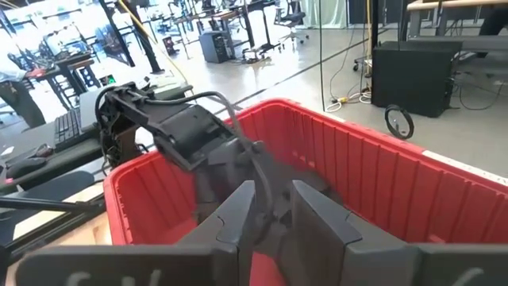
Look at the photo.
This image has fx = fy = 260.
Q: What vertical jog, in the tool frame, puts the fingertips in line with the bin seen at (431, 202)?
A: Move 15.4 centimeters down.
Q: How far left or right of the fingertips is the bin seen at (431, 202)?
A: For the bin seen at (431, 202): 25.3 centimeters right.
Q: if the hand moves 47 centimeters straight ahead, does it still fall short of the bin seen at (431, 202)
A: No.
